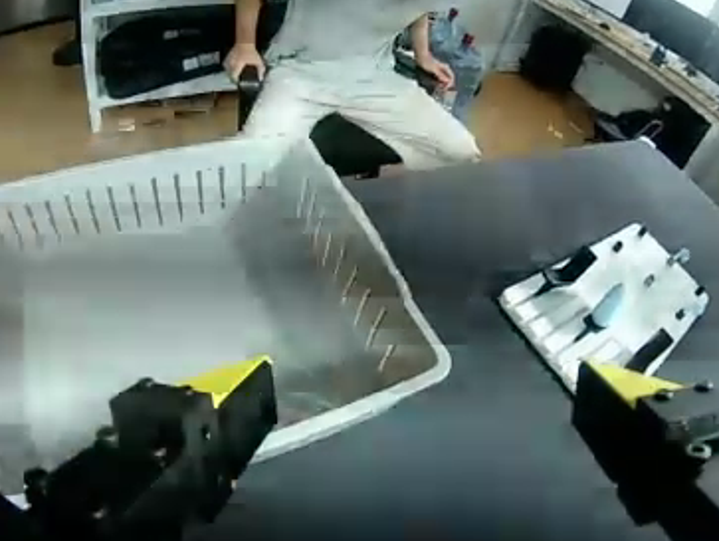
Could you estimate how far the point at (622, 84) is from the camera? The point at (622, 84) lies at roughly 2224 millimetres from the camera.
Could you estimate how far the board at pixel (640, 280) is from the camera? The board at pixel (640, 280) lies at roughly 414 millimetres from the camera.
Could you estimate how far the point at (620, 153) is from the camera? The point at (620, 153) lies at roughly 652 millimetres from the camera.
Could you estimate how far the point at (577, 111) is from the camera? The point at (577, 111) lies at roughly 2496 millimetres from the camera.
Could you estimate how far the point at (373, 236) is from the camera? The point at (373, 236) lies at roughly 284 millimetres from the camera.
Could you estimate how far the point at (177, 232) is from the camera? The point at (177, 232) lies at roughly 352 millimetres from the camera.
